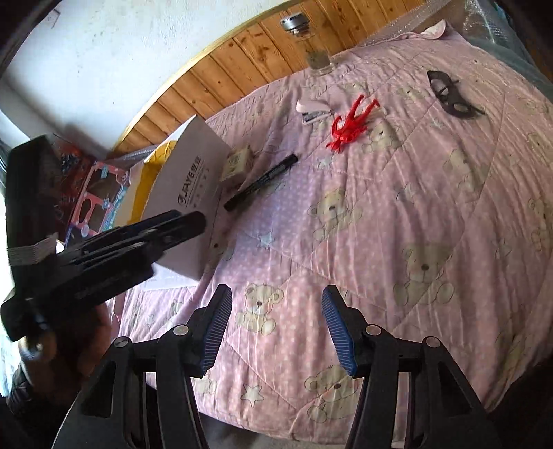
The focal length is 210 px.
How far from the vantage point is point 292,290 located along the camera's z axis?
21.7 cm

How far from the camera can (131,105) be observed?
576 mm

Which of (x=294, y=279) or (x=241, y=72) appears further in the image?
(x=241, y=72)

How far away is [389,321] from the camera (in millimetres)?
152

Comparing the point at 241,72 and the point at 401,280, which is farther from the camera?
the point at 241,72

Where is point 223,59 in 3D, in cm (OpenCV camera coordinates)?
(-16.5, -54.5, 48.5)

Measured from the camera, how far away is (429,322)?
0.131 m

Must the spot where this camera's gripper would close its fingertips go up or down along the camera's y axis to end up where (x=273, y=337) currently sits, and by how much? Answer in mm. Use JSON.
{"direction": "down", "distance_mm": 71}

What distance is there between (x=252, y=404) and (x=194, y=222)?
19.4cm

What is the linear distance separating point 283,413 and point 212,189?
1.144 feet

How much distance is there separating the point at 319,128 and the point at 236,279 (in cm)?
26.6

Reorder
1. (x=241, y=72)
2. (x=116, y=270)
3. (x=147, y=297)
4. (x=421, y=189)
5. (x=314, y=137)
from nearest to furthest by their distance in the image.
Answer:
1. (x=116, y=270)
2. (x=421, y=189)
3. (x=314, y=137)
4. (x=147, y=297)
5. (x=241, y=72)

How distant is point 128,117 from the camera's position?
61.7cm

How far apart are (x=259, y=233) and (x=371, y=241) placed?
0.144m

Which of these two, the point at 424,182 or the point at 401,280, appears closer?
the point at 401,280

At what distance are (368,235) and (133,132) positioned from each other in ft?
3.148

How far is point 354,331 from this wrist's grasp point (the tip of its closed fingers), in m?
0.061

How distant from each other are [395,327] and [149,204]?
306 millimetres

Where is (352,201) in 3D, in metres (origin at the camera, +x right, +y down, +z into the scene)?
(0.085, -0.036, 0.228)

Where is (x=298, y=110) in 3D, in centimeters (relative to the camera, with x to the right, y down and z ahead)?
(3.9, -21.3, 32.1)

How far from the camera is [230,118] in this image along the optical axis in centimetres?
56.2

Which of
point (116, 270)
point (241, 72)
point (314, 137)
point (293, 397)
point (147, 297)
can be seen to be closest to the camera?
point (116, 270)

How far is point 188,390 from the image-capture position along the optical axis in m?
0.049

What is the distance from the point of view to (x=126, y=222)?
0.395m

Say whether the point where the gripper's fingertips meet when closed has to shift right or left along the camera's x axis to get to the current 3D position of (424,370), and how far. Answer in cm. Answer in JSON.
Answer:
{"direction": "right", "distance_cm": 5.1}

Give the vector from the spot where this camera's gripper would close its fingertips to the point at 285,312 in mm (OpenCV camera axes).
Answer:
(9, 45, 79)

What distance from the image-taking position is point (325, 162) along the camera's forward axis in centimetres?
27.5
